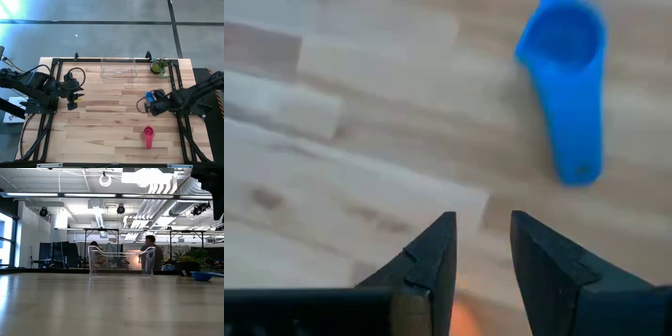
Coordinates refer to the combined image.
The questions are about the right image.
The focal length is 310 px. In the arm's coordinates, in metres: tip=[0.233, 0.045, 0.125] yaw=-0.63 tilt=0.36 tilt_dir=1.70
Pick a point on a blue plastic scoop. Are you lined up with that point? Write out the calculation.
Blue plastic scoop: pixel (564, 80)
Where the gripper would land: (513, 177)
Gap right in the picture ≈ 0.035 m
Gap up in the picture ≈ 0.071 m
Picture right, in the arm's axes = (cos(yaw), sin(yaw)) = (cos(-0.63), sin(-0.63)) = (0.808, -0.589)
Picture up, in the arm's axes = (-sin(yaw), cos(yaw)) = (0.589, 0.808)
Move = gap right × picture right + gap up × picture up = 0.035 × (0.808, -0.589) + 0.071 × (0.589, 0.808) = (0.070, 0.037) m
Target = tip + move = (0.233, 0.045) + (0.070, 0.037) = (0.303, 0.082) m
Distance to move = √(0.070² + 0.037²) = 0.079 m
Lined up (within 0.02 m)? 0.079 ≥ 0.02, so no
